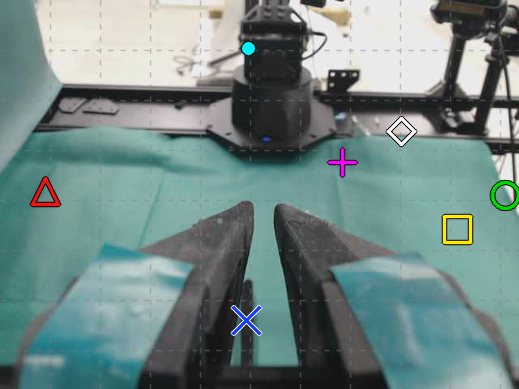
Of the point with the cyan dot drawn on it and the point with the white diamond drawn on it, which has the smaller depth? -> point with the cyan dot drawn on it
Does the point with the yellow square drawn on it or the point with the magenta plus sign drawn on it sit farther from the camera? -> point with the magenta plus sign drawn on it
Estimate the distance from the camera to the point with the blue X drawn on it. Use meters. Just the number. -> 0.486
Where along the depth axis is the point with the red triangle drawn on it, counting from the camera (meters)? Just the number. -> 0.678
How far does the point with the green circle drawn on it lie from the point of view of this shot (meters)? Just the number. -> 0.700
